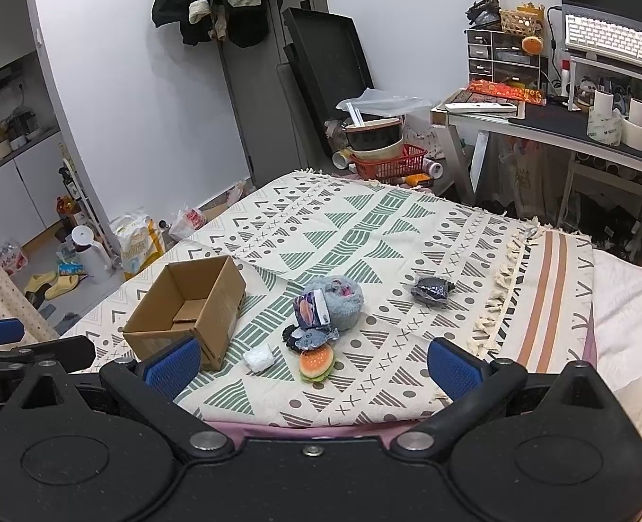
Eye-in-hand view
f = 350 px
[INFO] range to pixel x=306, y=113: 112 centimetres
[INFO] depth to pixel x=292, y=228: 86 centimetres
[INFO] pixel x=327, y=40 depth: 107 centimetres
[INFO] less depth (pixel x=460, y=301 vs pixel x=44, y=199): pixel x=460, y=301
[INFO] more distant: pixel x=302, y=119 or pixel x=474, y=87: pixel x=302, y=119
